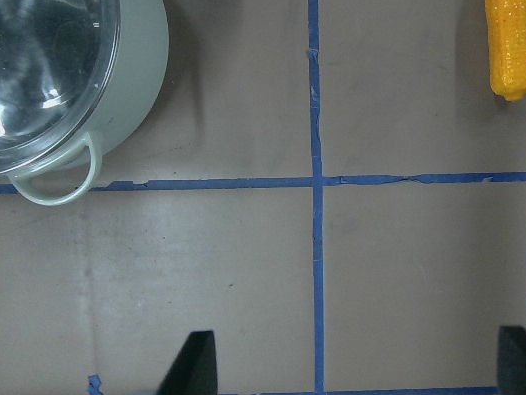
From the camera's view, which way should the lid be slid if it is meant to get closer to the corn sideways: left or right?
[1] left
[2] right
2
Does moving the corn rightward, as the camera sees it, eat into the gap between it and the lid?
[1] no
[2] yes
1
